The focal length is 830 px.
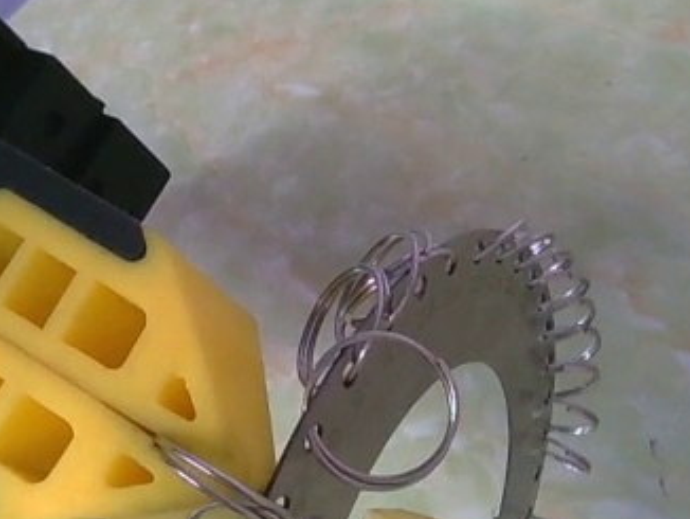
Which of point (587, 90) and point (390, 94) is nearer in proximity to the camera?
point (587, 90)

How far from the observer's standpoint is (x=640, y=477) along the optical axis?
10.98 inches

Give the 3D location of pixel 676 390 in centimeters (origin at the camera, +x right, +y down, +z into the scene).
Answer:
(10.7, 4.3, 28.9)

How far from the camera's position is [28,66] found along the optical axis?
15.9 cm

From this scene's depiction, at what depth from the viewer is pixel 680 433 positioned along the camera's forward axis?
0.924 feet

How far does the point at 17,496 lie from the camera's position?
108mm

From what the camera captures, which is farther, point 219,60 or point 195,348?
point 219,60

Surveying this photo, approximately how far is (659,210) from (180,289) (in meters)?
0.25

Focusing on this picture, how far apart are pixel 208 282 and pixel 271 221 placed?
268mm

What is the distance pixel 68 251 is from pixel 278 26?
14.69 inches

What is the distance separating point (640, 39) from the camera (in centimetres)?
36.7

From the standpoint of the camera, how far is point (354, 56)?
0.43m

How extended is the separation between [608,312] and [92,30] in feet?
1.29

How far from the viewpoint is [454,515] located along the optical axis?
293mm

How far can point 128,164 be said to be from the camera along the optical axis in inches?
7.04

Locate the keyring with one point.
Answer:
(473,356)

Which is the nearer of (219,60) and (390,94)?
(390,94)

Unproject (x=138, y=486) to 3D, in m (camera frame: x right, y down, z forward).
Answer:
(-0.028, 0.030, 0.109)
